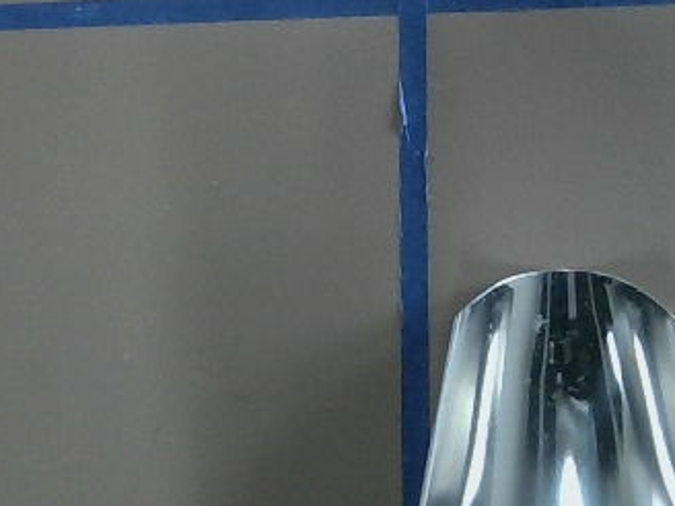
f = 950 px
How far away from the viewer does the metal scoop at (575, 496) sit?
30.1 centimetres
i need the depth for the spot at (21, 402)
36.5 centimetres
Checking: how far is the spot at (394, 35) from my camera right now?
32.7 centimetres
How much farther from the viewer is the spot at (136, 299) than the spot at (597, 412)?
5.1 centimetres
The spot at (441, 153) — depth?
32.6 centimetres
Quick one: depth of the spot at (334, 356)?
33.8 centimetres
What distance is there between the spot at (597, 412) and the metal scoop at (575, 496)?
2.7 centimetres
